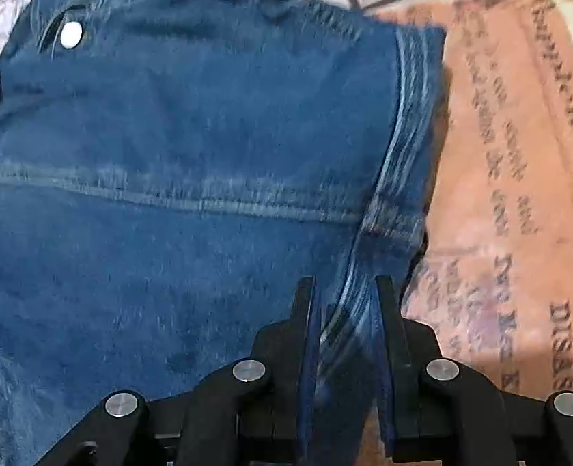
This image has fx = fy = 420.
(1) Would you say the jacket near (178, 142) sits under 13 centimetres away from the camera? Reply YES or NO.
Solution: NO.
(2) What's the depth of the spot at pixel (45, 154) in this frame?
Solution: 23.2 centimetres.
(3) Checking: how far is the newspaper-print blanket near (533, 142) from my camera right now?
Solution: 17.8 centimetres.
